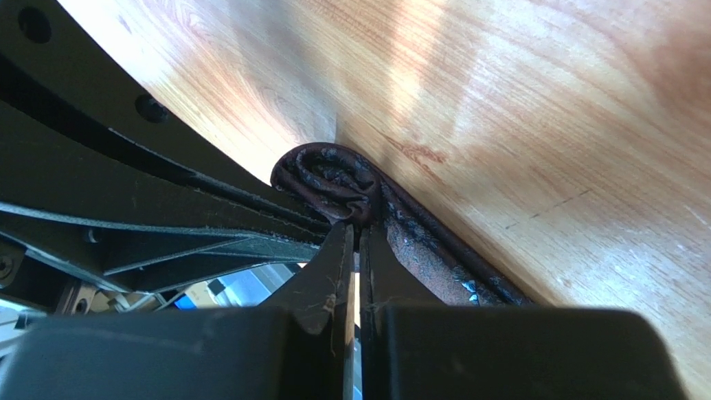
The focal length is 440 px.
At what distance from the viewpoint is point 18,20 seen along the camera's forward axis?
0.094m

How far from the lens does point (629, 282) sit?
0.322ft

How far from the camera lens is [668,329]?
98mm

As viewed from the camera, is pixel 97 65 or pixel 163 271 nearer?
pixel 97 65

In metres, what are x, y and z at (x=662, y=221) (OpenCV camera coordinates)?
(0.058, 0.004, 0.083)

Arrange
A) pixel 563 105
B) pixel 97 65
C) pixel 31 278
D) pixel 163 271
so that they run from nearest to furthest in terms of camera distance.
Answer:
pixel 563 105 → pixel 97 65 → pixel 31 278 → pixel 163 271

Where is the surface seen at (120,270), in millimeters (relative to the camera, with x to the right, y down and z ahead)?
(-75, 22, 143)

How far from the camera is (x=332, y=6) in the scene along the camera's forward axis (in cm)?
11.8

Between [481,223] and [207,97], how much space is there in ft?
0.614

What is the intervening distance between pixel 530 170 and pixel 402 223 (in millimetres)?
58

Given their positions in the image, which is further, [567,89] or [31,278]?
[31,278]

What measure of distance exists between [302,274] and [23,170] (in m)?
0.064

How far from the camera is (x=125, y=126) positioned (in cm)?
11.5

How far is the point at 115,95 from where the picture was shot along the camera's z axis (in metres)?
0.114

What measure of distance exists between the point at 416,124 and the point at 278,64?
0.220 ft

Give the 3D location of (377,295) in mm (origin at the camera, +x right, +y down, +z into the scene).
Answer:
(4, 18, 85)

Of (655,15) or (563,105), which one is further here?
(563,105)

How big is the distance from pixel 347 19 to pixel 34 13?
7.3 cm

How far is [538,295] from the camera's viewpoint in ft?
0.418

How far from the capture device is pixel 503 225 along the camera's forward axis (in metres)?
0.120

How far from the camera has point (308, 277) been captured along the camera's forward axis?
0.096 metres

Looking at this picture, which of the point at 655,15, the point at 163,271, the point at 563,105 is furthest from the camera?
the point at 163,271
